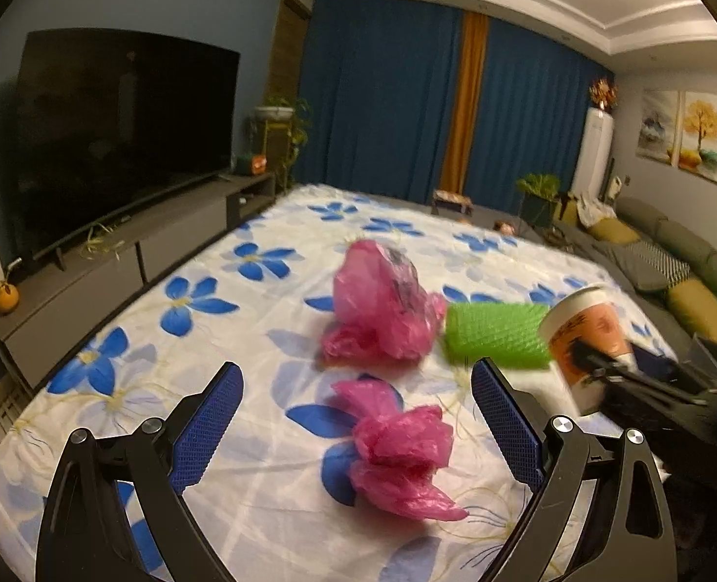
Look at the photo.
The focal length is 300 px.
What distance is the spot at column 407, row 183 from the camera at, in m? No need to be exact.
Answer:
3.14 m.
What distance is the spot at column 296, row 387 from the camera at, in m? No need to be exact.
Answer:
0.21 m.
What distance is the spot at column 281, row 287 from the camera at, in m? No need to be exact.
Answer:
0.32 m.
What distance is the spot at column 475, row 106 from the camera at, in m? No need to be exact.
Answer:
2.55 m.
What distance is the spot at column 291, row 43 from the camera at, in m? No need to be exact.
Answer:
2.20 m.
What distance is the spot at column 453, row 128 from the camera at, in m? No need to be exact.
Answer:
2.73 m.
